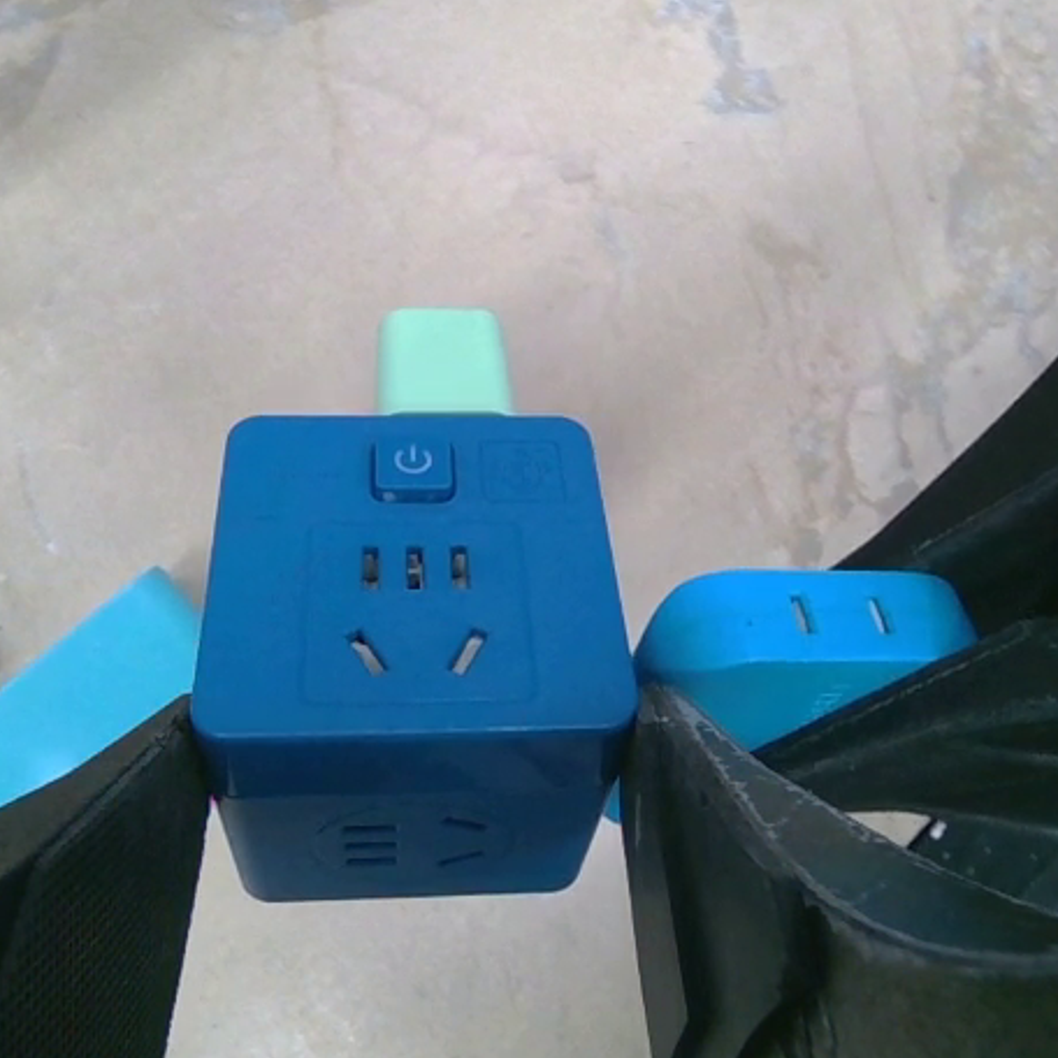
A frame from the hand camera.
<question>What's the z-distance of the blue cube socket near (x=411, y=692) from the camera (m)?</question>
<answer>0.131 m</answer>
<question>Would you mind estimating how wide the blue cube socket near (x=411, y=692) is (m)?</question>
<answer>0.058 m</answer>
